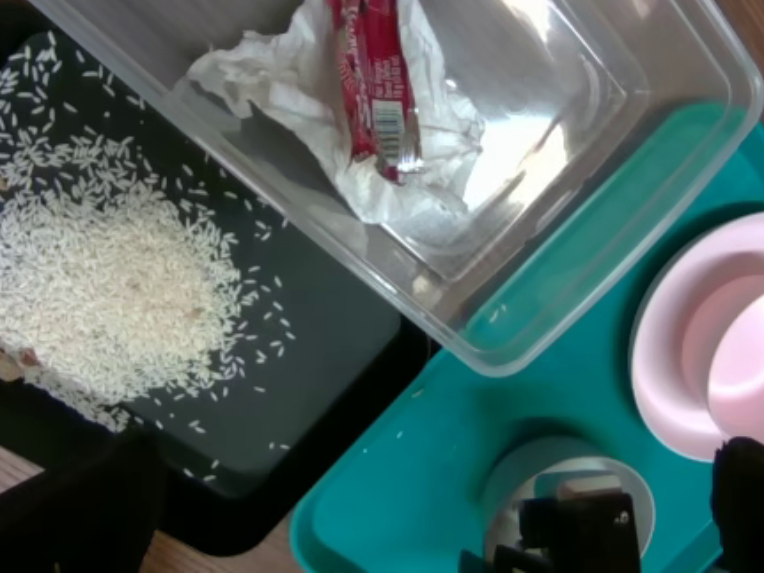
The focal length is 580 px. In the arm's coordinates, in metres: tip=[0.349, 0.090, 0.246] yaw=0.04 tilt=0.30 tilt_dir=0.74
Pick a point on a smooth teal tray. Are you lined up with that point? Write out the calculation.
Smooth teal tray: pixel (387, 518)
Spot straight below the gripper: (343, 214)
Offset right in the image: about 0.024 m
Offset up in the image: about -0.221 m
Image right, in the arm's axes = (cos(yaw), sin(yaw)) = (cos(0.04), sin(0.04)) = (0.999, 0.040)
Image up, in the arm's axes = (-sin(yaw), cos(yaw)) = (-0.040, 0.999)
Move = offset right * image right + offset up * image up = 0.024 * (0.999, 0.040) + (-0.221) * (-0.040, 0.999) = (0.033, -0.220) m
Goal = tip + move = (0.349, 0.090) + (0.033, -0.220) = (0.382, -0.130) m
Distance to move = sqrt(0.033^2 + (-0.220)^2) = 0.222 m
Lined up (within 0.02 m)? 0.222 >= 0.02, so no
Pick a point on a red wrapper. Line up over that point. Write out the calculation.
Red wrapper: pixel (390, 137)
Spot straight below the gripper: (343, 214)
Offset right in the image: about 0.024 m
Offset up in the image: about 0.040 m
Image right, in the arm's axes = (cos(yaw), sin(yaw)) = (cos(0.04), sin(0.04)) = (0.999, 0.040)
Image up, in the arm's axes = (-sin(yaw), cos(yaw)) = (-0.040, 0.999)
Move = offset right * image right + offset up * image up = 0.024 * (0.999, 0.040) + 0.040 * (-0.040, 0.999) = (0.022, 0.041) m
Goal = tip + move = (0.349, 0.090) + (0.022, 0.041) = (0.371, 0.131) m
Distance to move = sqrt(0.022^2 + 0.041^2) = 0.047 m
Lined up before the move (within 0.02 m)? 0.047 >= 0.02, so no
